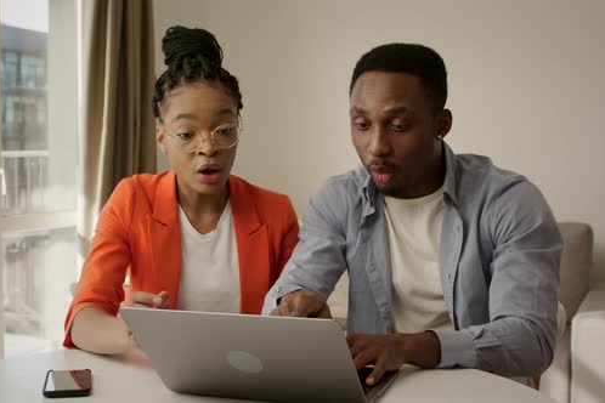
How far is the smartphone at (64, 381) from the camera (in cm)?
127.4
